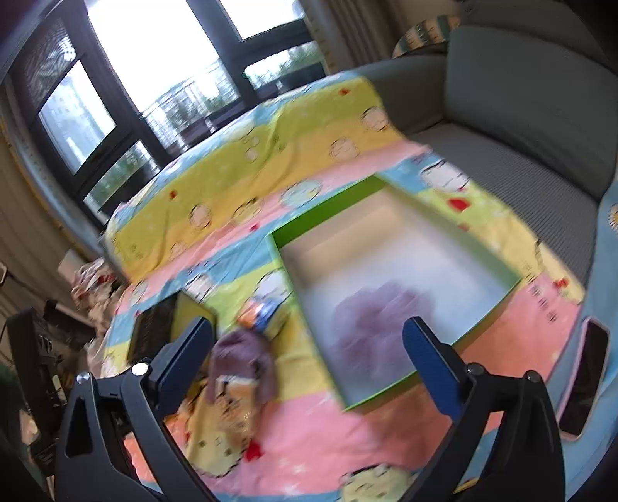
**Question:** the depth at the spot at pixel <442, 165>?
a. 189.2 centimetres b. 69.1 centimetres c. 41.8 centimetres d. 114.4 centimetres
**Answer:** c

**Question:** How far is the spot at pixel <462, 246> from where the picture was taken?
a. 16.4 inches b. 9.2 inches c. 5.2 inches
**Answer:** b

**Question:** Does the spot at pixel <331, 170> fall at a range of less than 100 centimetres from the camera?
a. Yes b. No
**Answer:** a

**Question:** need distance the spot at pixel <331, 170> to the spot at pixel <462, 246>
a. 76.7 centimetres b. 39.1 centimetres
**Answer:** b

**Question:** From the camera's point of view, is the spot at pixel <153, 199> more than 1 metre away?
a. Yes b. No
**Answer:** b

